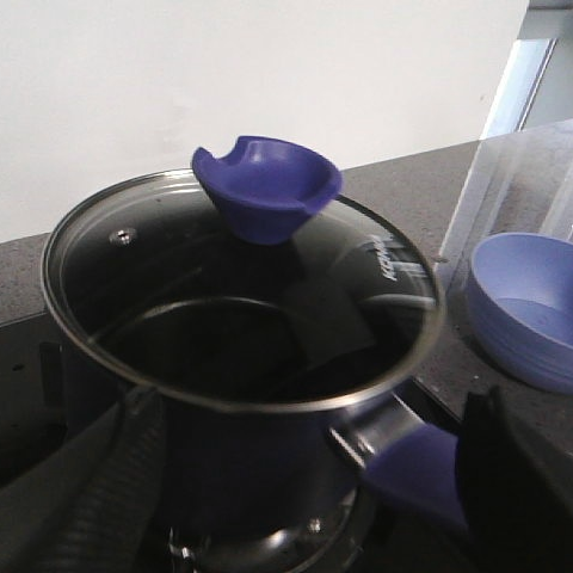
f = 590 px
Operator: Toward the light-blue bowl seen at (559,313): must the lid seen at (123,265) shift left or right in the frame?
Options: left | right
Robot: right
Operator: Looking at the light-blue bowl seen at (559,313), would the lid have to come closer to the camera or go farther from it to end up there?
Options: farther | closer
Robot: farther
